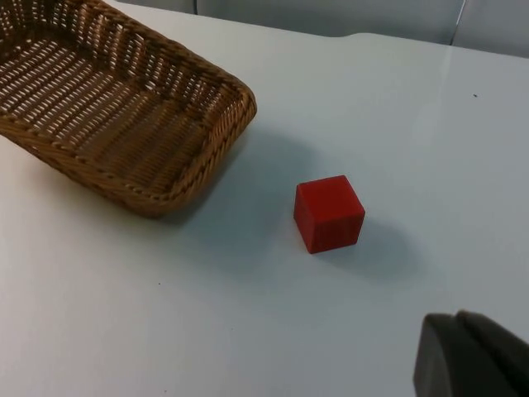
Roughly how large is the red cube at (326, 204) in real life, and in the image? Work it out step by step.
Physical size ≈ 6.7 cm
Opposite edges: (321, 179), (337, 247)
Apparent size = √((337 - 321)² + (247 - 179)²) = 70 px
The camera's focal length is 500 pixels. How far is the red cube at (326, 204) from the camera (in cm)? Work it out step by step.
Distance = focal length · physical size / apparent size = 500 · 6.7 / 70 = 47.9 cm
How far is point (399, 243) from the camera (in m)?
0.495
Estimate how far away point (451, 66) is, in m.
0.702
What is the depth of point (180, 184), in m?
0.471
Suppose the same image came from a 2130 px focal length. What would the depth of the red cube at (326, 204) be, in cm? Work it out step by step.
Distance = focal length · physical size / apparent size = 2130 · 6.7 / 70 = 203.9 cm
